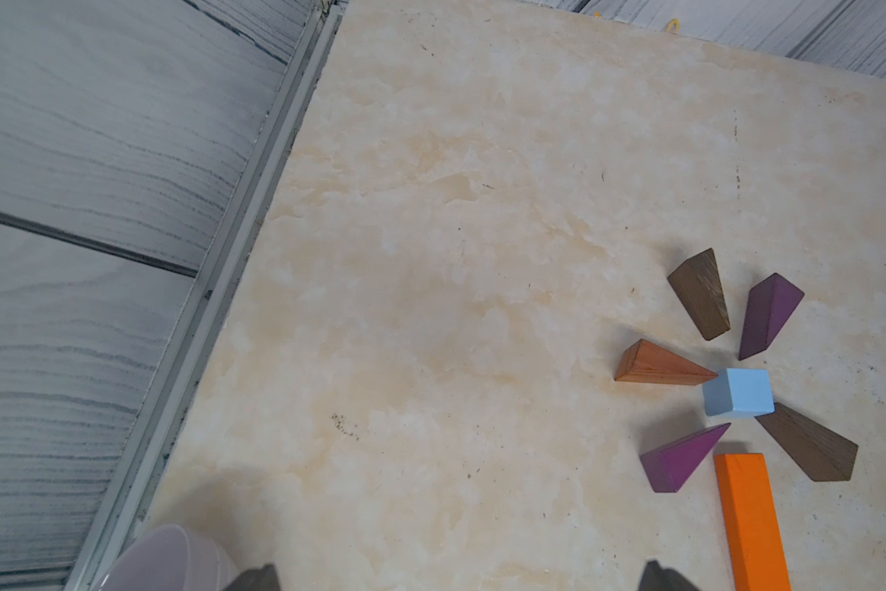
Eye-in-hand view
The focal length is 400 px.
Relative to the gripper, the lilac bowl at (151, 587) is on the left.
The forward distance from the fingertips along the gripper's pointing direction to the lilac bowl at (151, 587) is 0.10 m.
